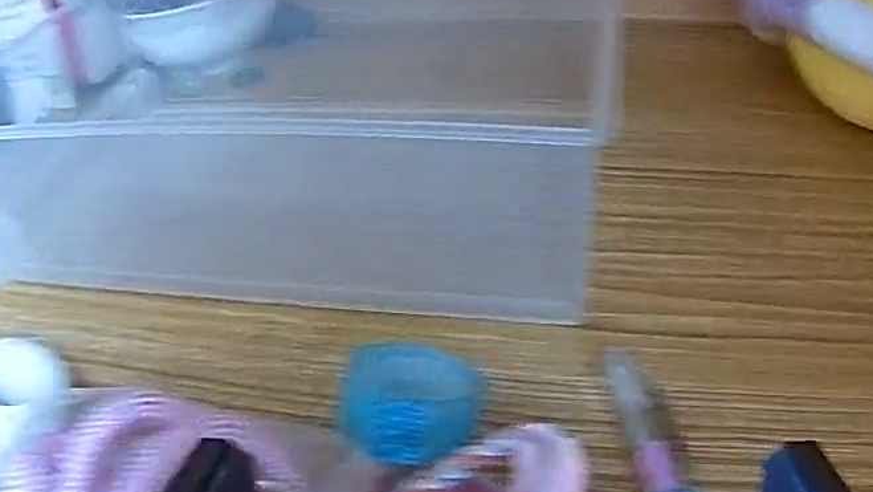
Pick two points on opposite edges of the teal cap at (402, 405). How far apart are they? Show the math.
Real size ≈ 3.8 cm
Opposite edges: (340, 399), (482, 413)
Apparent size = √((482 - 340)² + (413 - 399)²) = 143 px
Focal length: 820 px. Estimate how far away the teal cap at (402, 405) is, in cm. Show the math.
Distance = focal length · real size / apparent size = 820 · 3.8 / 143 = 21.8 cm
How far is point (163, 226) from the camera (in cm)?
26.0
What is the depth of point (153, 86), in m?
0.403
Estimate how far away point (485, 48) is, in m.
0.370
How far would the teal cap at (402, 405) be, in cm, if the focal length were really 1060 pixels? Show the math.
Distance = focal length · real size / apparent size = 1060 · 3.8 / 143 = 28.2 cm
